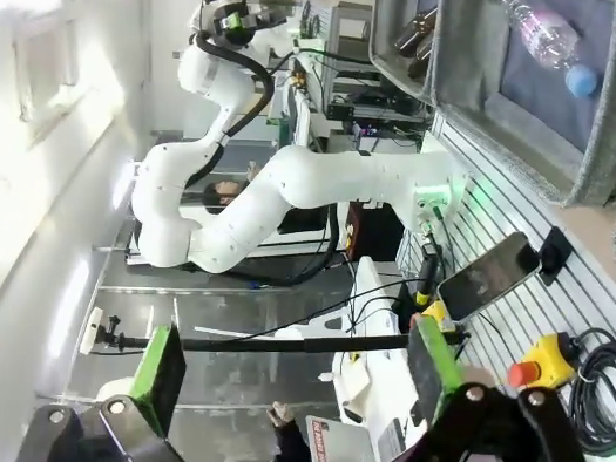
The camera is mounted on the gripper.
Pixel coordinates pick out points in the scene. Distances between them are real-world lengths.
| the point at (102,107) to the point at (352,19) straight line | 2.52 m |
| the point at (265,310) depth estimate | 3.22 m |
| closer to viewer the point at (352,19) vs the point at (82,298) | the point at (352,19) |
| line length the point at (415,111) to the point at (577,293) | 1.94 m |
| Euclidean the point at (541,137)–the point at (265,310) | 2.94 m |
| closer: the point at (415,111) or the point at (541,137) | the point at (541,137) |
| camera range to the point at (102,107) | 3.57 m |
